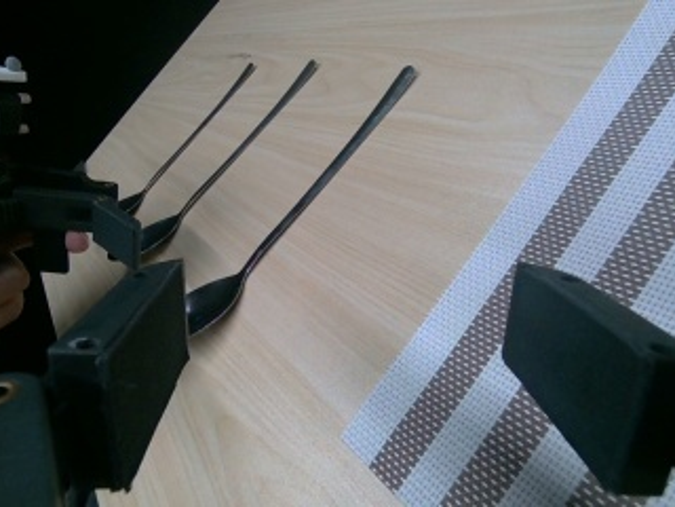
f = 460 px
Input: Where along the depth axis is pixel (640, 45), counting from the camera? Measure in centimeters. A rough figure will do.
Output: Close to 17 cm.
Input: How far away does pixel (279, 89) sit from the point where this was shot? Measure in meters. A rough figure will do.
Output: Approximately 0.31 m.
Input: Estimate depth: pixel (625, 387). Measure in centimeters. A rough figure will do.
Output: Estimated at 6 cm.
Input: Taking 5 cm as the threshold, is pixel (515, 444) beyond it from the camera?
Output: yep
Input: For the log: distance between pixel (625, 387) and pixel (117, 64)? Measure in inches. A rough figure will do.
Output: About 38 in apart.
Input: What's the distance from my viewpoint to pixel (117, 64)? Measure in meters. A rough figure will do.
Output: About 0.84 m.
